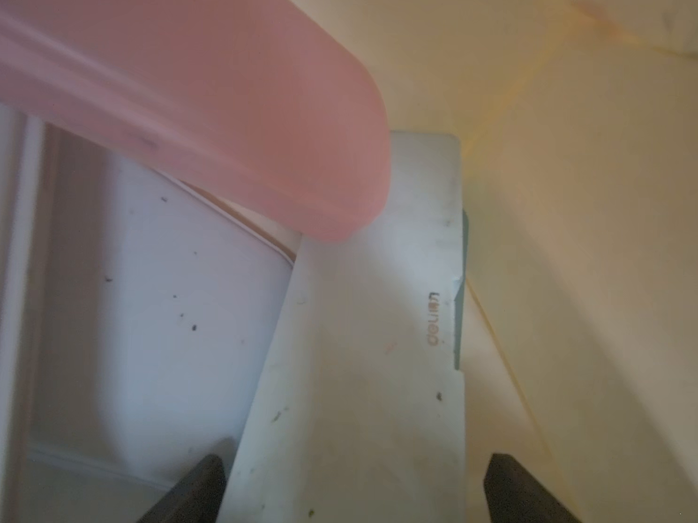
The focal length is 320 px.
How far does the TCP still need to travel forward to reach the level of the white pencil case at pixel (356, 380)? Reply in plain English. It's 0.014 m.
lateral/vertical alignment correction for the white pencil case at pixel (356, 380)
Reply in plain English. Just 0.000 m left and 0.018 m up.
